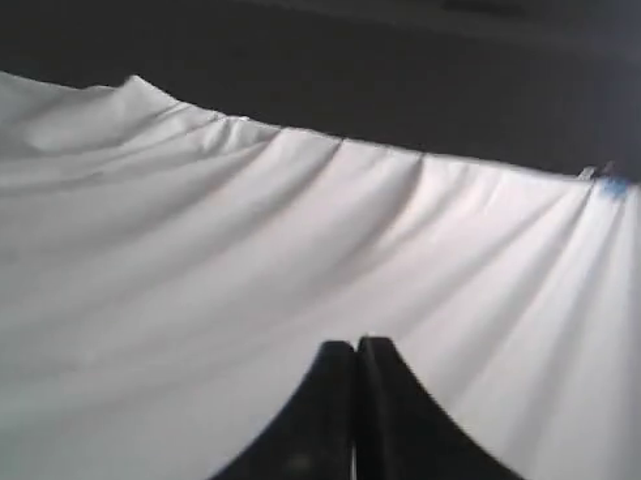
Is the camera more than 3 m away from the spot at pixel (576, 273)?
Answer:
nope
Is the camera more than 0.7 m away from the spot at pixel (81, 145)?
Answer:
yep
Is the camera more than 0.78 m away from the spot at pixel (639, 3)?
Answer:
yep
Is the camera more than 1.5 m away from the spot at pixel (186, 180)?
Answer:
nope
Is the camera more than 0.5 m away from the spot at pixel (199, 279)?
Answer:
yep
